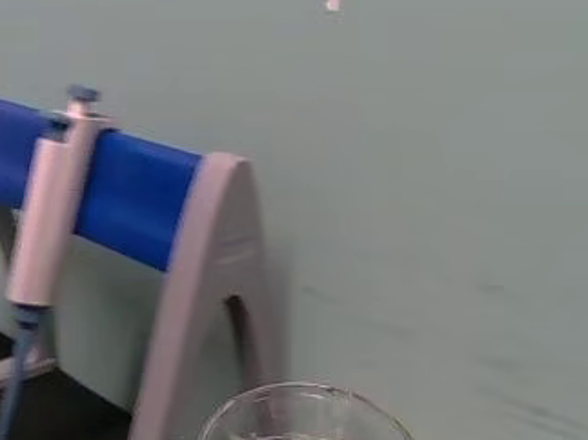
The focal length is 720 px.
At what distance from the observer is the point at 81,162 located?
43.0 cm

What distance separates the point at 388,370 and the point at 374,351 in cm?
1.5

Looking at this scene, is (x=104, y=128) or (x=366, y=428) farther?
(x=104, y=128)

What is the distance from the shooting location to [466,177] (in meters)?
0.399

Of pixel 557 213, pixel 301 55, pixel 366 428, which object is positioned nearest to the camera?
pixel 366 428

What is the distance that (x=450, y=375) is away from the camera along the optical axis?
0.424 metres

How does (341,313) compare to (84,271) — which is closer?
(341,313)

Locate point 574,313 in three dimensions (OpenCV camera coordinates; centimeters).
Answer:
(14.5, 4.9, 37.3)

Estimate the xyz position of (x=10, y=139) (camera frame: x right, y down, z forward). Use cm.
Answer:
(-19.7, -5.6, 49.3)

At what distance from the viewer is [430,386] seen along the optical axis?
0.434m

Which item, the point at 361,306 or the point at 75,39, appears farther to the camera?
the point at 75,39

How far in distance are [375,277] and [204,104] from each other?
0.177 m

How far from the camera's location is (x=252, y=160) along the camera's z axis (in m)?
0.493

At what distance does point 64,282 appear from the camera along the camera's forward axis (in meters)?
0.658

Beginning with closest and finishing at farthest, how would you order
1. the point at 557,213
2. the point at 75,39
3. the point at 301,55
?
the point at 557,213 → the point at 301,55 → the point at 75,39

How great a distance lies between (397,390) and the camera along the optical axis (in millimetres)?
449

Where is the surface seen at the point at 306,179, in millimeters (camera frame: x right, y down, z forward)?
(8, -26, 468)

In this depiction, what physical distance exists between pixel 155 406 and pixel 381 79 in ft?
0.743

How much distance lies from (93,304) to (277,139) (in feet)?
0.869

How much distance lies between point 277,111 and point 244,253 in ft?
0.368

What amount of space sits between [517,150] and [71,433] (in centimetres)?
42.1

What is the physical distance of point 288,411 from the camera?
0.160 metres

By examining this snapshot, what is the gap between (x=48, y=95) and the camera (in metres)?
0.627
